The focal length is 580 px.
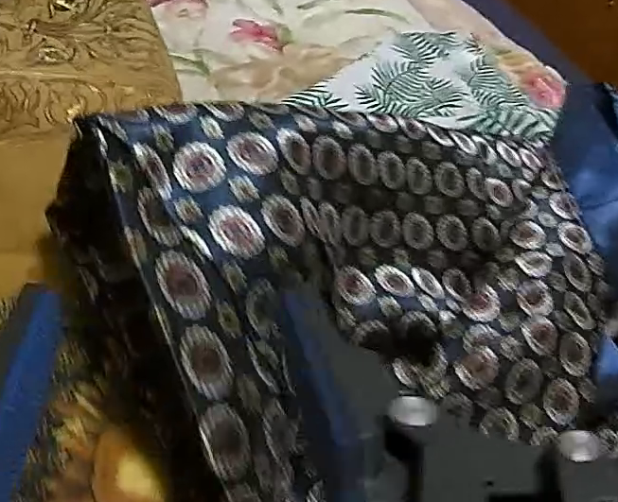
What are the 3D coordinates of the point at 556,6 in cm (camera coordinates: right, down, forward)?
(82.2, -71.4, 161.9)

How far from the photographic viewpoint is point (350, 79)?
2.653 feet

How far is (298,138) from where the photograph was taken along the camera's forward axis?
0.19 m

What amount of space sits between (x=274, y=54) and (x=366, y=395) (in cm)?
84.9

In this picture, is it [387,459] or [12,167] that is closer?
[387,459]

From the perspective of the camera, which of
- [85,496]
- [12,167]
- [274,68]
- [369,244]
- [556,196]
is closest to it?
[85,496]

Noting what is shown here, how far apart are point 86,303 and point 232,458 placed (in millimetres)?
67

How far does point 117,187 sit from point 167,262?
2.2 cm

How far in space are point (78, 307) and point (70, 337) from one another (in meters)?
0.01

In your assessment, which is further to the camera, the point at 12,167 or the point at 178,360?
the point at 12,167

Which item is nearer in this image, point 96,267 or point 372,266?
point 96,267

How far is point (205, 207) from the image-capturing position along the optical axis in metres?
0.15

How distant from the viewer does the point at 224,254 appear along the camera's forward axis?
0.495 ft

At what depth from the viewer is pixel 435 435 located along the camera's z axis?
8.0 centimetres

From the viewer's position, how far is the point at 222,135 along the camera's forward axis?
16.7cm

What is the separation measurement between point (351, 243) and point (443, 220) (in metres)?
0.05

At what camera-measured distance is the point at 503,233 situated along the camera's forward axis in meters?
0.25

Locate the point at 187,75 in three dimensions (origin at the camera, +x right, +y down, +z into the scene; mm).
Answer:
(-166, -246, 781)

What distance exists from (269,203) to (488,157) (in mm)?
136

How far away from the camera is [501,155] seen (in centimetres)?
26.9

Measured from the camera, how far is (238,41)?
877 millimetres

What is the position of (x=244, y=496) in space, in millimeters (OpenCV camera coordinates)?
(-12, 56, 125)

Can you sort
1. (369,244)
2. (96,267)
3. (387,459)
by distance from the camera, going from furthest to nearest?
(369,244)
(96,267)
(387,459)
